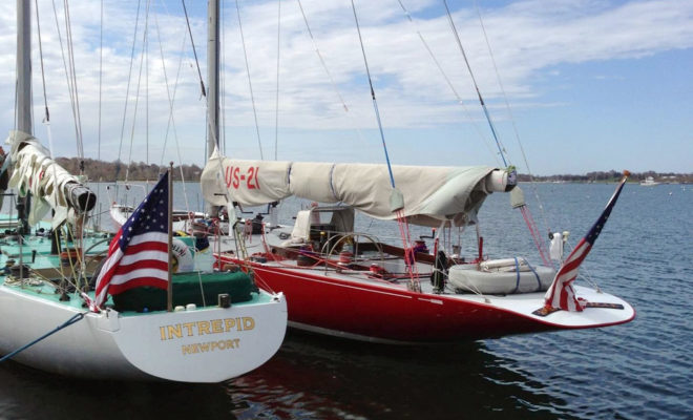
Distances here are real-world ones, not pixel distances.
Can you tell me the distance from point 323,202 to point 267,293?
4377mm

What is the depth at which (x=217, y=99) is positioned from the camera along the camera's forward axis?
16.8 metres

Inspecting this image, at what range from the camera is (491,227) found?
3947cm

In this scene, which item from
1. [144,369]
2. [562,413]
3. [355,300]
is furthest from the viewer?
[355,300]

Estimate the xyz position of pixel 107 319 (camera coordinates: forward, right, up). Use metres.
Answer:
(7.43, -2.82, -1.30)

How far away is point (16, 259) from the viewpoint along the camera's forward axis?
11.3m

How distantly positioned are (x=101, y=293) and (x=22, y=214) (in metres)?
7.62

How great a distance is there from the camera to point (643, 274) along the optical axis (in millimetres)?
21766

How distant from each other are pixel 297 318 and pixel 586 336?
6.45m

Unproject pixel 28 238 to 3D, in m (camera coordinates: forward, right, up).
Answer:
(13.67, -6.90, -0.63)

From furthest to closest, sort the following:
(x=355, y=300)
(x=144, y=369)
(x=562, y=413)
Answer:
1. (x=355, y=300)
2. (x=562, y=413)
3. (x=144, y=369)

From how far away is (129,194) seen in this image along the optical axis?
24.3m

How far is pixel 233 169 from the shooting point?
14.6 m

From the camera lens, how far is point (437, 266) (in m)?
10.9

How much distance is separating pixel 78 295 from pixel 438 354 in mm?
6534

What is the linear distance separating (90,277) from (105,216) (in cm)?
3623

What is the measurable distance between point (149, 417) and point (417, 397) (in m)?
4.02

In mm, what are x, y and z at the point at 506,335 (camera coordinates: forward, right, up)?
(10383, 2643, -2071)

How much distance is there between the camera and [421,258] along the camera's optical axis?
1388 cm

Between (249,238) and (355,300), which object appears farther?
(249,238)

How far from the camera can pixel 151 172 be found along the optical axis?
812 inches

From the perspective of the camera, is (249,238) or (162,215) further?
(249,238)

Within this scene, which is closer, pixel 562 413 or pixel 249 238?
pixel 562 413
